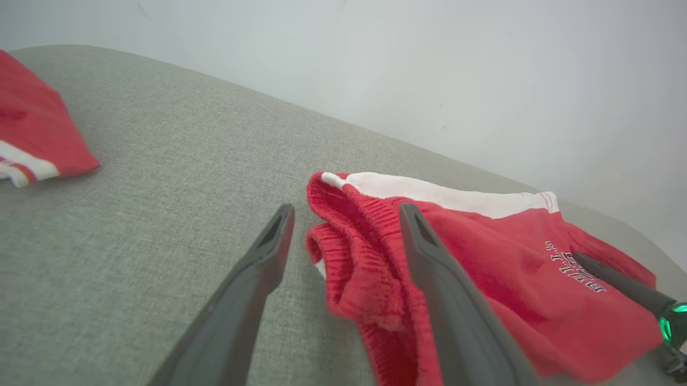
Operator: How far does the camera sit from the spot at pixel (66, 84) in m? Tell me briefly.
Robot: It's 0.223 m away.
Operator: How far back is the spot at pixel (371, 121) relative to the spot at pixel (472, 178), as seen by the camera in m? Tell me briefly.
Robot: Depth difference is 0.196 m.
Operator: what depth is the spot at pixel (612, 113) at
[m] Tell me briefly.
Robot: That's 0.537 m.
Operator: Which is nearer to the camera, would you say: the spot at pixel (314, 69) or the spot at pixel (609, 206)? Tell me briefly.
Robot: The spot at pixel (314, 69) is closer to the camera.
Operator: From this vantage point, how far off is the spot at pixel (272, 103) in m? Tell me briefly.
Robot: 0.321 m from the camera.
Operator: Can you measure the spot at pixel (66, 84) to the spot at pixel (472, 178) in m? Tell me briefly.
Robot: Looks like 0.461 m.
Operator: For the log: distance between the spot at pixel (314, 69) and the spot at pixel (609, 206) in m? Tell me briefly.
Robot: Approximately 0.851 m.
